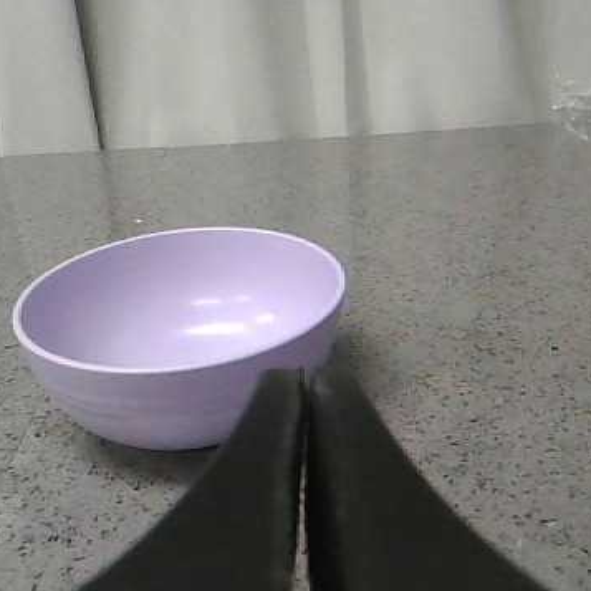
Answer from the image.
Set the gripper width for the lavender bowl at (153, 331): how wide is it?
11.3 cm

